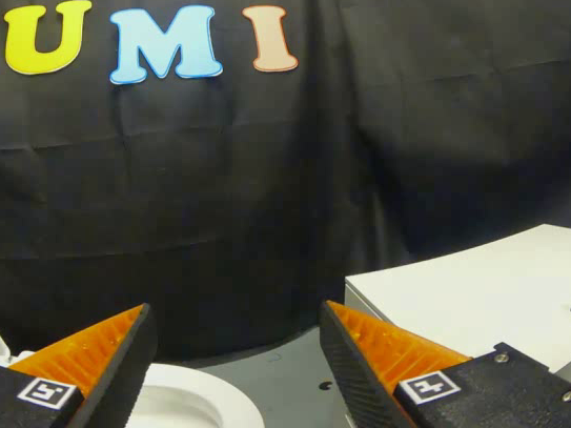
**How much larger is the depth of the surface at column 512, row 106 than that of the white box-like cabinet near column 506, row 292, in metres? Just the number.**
0.383

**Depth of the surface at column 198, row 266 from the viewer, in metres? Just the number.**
1.066

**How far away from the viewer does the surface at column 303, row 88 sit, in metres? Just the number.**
1.167

